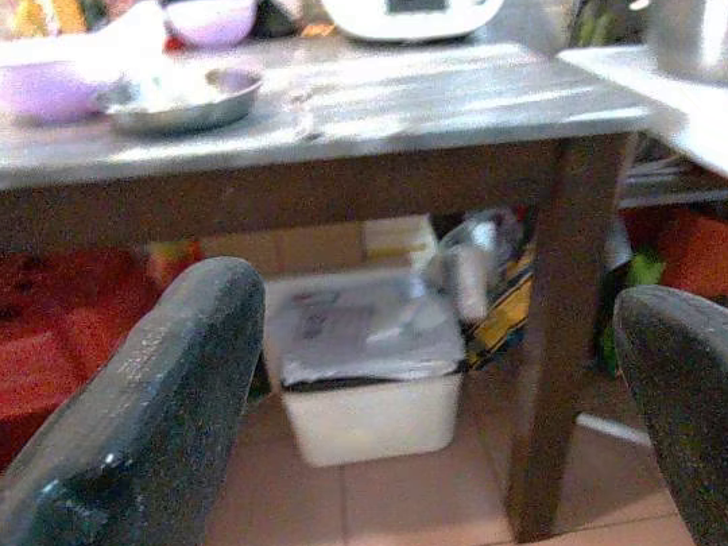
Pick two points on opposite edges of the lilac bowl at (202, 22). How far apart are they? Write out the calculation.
Actual size ≈ 13.2 cm
Edges: (167, 22), (254, 22)
Size in pixels = 254 − 167 = 87 px
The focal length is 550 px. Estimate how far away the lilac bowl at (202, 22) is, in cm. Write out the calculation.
Depth = focal length × actual size / size in pixels = 550 × 13.2 / 87 = 83.4 cm
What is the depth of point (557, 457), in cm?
78.6
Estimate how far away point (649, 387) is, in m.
0.089
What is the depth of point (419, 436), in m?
1.028
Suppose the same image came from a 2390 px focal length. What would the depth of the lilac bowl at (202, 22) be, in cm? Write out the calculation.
Depth = focal length × actual size / size in pixels = 2390 × 13.2 / 87 = 362.6 cm
